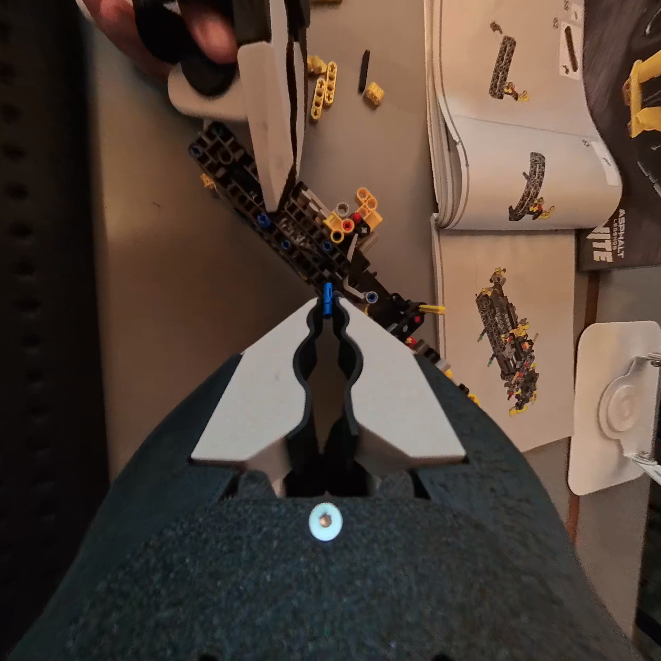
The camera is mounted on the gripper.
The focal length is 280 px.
(1) Which one is closer up, the point at (512, 123) or the point at (42, 530)?
Solution: the point at (42, 530)
(2) Which is the far one, the point at (430, 266) or the point at (76, 572)?
Solution: the point at (430, 266)
(3) Compute the depth of the point at (37, 244) in camera coordinates.
Solution: around 16.4 cm
(4) From the camera, how far is the point at (523, 369)?
Solution: around 31.6 cm
(5) What's the range from the camera to the point at (578, 237)?
Solution: around 32.2 cm
(6) If I drew a straight line from the point at (37, 244) to the point at (523, 369), how long would it be?
Solution: around 43.2 cm
(7) how far away is the point at (512, 123) from the point at (42, 530)
Solution: around 49.5 cm
(8) What's the length of the vector from the point at (578, 237) to the point at (430, 266)?
Solution: around 20.4 cm
